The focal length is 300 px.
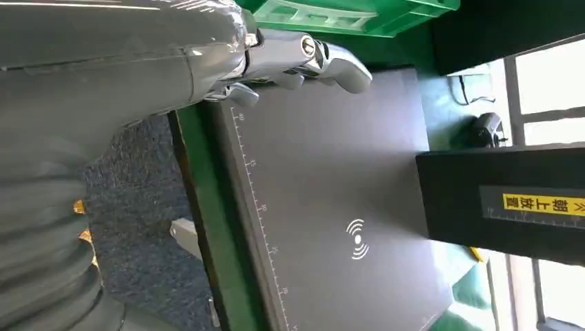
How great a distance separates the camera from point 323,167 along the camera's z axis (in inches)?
14.71

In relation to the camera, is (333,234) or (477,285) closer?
(333,234)

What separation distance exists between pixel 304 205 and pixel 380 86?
0.228 meters

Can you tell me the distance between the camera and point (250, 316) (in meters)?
0.334

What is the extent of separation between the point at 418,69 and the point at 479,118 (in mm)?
222

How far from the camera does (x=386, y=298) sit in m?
0.437

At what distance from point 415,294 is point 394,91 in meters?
0.333

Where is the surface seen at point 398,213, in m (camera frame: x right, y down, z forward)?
(0.158, 0.073, 0.463)

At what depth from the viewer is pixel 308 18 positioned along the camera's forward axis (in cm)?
38.2

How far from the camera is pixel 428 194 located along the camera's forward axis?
49.4 cm

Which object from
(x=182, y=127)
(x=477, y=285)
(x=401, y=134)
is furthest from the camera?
(x=477, y=285)

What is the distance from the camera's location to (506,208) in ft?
1.337

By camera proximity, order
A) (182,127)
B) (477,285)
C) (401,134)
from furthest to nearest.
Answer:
(477,285)
(401,134)
(182,127)

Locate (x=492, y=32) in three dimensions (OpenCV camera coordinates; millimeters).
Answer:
(341, -237, 512)

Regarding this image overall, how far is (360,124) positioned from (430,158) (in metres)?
0.149

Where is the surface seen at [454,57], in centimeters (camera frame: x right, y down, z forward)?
(30.8, -21.6, 57.7)

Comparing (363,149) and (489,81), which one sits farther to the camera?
(489,81)

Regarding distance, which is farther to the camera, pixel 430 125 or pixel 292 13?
pixel 430 125

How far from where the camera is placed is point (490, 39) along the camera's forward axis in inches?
20.32

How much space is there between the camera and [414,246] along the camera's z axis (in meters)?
0.485

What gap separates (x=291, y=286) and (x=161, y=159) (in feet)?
2.615

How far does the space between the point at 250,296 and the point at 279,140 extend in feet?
0.591

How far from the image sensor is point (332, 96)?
0.390 meters
